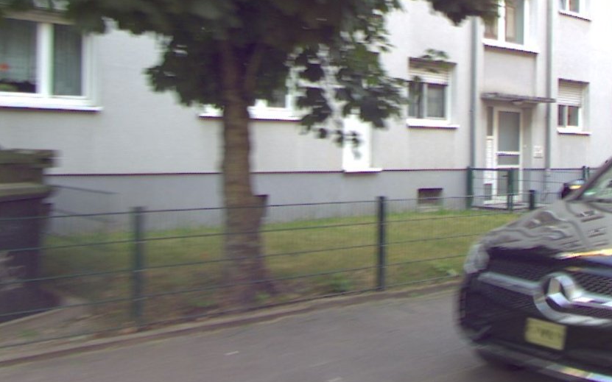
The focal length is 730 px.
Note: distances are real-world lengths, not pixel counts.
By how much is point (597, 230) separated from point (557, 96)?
13.5m

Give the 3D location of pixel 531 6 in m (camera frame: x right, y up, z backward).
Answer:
(5.32, 4.20, -16.96)

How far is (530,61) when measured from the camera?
1676 cm

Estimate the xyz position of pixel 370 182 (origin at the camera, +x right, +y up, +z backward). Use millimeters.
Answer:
(1199, 165, -13625)

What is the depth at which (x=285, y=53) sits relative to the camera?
245 inches

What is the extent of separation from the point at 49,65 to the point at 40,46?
0.88 ft

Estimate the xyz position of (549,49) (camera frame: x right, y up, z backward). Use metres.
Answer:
(5.76, 3.22, -17.06)

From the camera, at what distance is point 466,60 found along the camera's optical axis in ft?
49.8

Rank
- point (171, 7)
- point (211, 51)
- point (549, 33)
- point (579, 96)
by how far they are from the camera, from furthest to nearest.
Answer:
point (579, 96), point (549, 33), point (211, 51), point (171, 7)

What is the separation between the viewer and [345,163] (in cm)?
1345

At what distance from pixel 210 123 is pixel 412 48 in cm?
479

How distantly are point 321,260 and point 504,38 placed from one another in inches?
411

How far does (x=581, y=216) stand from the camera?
14.7 ft

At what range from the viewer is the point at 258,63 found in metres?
6.32

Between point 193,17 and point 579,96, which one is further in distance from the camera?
point 579,96

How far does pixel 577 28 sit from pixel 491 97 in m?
3.88

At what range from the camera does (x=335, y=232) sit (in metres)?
10.1

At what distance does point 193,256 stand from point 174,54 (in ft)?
8.17

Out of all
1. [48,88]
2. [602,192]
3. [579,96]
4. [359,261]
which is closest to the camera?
[602,192]

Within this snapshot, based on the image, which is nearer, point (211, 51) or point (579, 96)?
point (211, 51)

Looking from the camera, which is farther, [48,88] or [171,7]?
[48,88]

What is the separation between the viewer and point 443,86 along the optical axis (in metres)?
15.3

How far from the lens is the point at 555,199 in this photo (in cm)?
525
